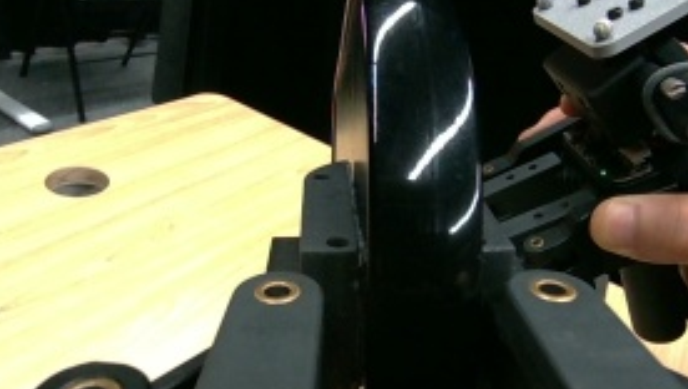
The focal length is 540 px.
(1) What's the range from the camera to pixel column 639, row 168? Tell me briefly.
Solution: About 188 millimeters from the camera.
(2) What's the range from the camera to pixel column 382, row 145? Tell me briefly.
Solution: About 75 millimeters from the camera.
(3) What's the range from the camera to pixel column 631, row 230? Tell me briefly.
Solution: About 172 millimeters from the camera.
